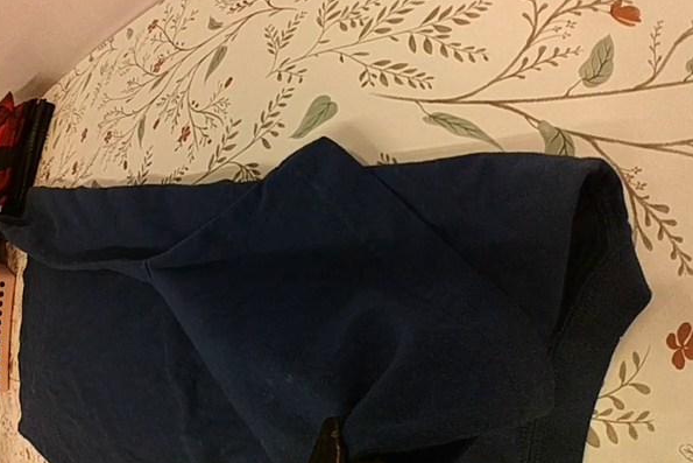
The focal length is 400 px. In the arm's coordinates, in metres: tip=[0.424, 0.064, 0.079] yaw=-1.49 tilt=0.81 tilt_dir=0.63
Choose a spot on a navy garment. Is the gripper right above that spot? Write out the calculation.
Navy garment: pixel (445, 303)
Spot straight below the gripper: (430, 384)
Error right in the image ≈ 0.013 m
Error up in the image ≈ 0.034 m
Image right, in the arm's axes = (cos(yaw), sin(yaw)) = (cos(-1.49), sin(-1.49)) = (0.081, -0.997)
Image up, in the arm's axes = (-sin(yaw), cos(yaw)) = (0.997, 0.081)
Move = error right × image right + error up × image up = 0.013 × (0.081, -0.997) + 0.034 × (0.997, 0.081) = (0.035, -0.010) m
New position = tip + move = (0.424, 0.064) + (0.035, -0.010) = (0.459, 0.054) m
Distance to move = √(0.035² + (-0.010)²) = 0.036 m
Lined up (within 0.02 m)? 0.036 ≥ 0.02, so no
